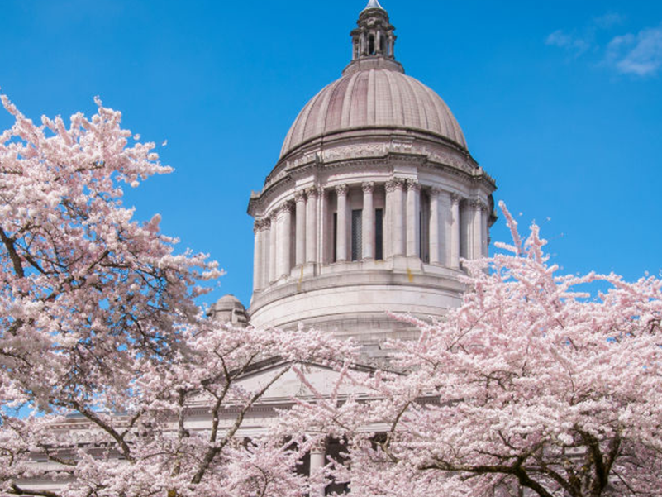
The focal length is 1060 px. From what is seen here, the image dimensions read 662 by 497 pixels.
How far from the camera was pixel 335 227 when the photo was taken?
5957 cm

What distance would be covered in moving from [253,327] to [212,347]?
7.82ft

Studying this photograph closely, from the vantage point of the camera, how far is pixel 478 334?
2167cm

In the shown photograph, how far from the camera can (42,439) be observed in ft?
91.9

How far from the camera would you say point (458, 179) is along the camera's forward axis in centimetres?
6034

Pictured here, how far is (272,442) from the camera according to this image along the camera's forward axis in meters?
28.8

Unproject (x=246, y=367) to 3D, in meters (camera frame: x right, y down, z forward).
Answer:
(-2.11, 2.99, 26.40)

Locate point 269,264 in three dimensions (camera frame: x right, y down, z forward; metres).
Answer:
(-3.58, 0.92, 61.71)

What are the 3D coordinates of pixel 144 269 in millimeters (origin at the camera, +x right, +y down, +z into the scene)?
(-2974, 328, 16667)

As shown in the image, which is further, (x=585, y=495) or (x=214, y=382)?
(x=214, y=382)

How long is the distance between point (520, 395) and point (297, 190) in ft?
132

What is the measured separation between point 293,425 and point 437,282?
32.2 m

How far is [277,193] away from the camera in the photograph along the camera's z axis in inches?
2439

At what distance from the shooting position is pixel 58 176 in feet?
53.6

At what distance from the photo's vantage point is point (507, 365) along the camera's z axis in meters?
19.7

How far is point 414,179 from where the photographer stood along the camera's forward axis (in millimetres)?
58197

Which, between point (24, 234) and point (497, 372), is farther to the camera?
point (497, 372)

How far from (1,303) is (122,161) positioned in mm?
4280

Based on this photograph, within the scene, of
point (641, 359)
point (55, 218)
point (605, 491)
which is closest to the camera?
point (55, 218)

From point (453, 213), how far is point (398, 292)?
6352mm

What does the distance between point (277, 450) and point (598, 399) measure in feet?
36.7

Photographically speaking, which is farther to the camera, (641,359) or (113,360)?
(641,359)

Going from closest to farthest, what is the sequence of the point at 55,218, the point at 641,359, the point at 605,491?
1. the point at 55,218
2. the point at 641,359
3. the point at 605,491
